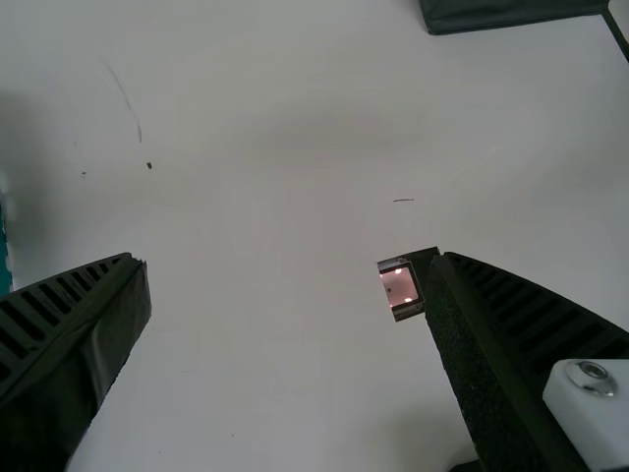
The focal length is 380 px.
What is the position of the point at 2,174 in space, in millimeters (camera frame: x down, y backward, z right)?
(-50, -340, -279)

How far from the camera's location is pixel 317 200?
0.39m

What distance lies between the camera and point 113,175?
0.36 meters

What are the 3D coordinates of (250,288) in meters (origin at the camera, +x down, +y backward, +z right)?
(0.054, -0.353, -0.059)

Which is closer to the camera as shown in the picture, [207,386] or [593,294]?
[207,386]

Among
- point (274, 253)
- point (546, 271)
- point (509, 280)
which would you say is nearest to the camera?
point (509, 280)

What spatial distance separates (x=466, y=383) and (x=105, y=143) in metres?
0.38

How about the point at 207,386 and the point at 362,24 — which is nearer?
the point at 207,386

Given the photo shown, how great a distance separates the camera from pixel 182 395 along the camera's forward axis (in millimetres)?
319

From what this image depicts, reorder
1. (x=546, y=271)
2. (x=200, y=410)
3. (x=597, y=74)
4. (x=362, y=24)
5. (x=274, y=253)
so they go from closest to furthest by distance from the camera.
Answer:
(x=200, y=410) < (x=274, y=253) < (x=546, y=271) < (x=362, y=24) < (x=597, y=74)

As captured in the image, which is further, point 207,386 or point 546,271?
point 546,271

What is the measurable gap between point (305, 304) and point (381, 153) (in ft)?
0.59

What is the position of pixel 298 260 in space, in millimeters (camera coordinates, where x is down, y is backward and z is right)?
(29, -368, -16)

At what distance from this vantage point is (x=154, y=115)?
0.38 metres

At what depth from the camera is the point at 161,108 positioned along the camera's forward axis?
1.256ft

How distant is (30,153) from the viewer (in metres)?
0.35

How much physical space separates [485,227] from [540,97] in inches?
7.90

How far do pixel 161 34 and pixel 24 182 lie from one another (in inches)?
7.96

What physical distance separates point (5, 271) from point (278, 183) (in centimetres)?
24.5

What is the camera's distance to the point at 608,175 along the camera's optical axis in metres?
0.46

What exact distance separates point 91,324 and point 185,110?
34.6cm

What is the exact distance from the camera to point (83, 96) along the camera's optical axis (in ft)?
1.22

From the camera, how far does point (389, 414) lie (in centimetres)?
34.6
